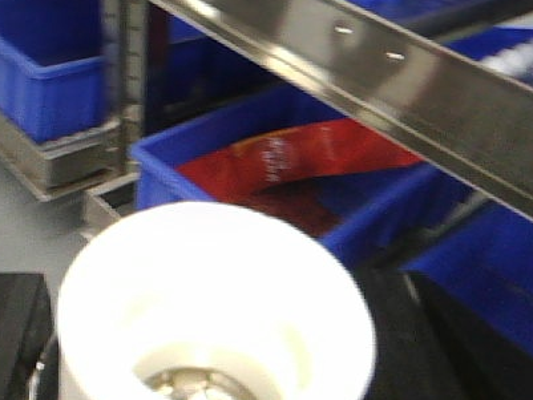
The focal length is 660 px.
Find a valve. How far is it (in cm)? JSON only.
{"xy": [217, 339], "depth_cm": 10.4}
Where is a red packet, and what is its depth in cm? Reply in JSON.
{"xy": [301, 161], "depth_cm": 127.4}
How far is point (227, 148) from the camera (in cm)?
127.6
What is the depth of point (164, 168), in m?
1.052
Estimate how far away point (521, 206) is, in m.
0.538
